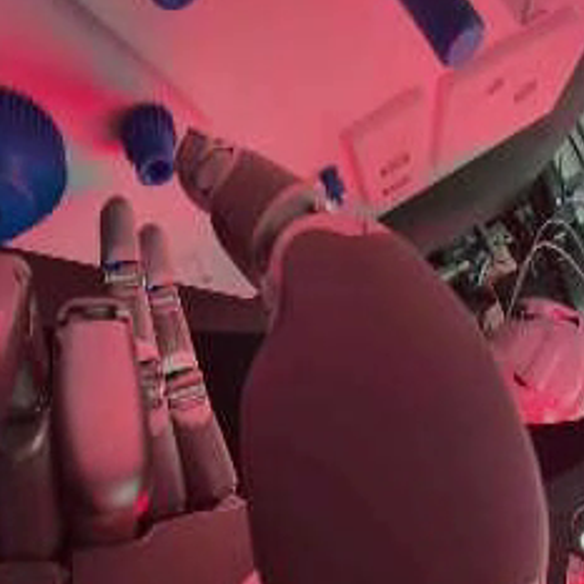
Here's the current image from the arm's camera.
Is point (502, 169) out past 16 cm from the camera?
yes
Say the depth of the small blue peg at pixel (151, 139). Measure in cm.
around 11.1 cm
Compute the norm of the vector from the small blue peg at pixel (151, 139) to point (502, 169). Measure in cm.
around 43.5 cm
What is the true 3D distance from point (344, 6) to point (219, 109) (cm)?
around 5.8 cm
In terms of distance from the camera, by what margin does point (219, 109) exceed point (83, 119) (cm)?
around 2.3 cm
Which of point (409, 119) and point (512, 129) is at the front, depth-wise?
point (409, 119)
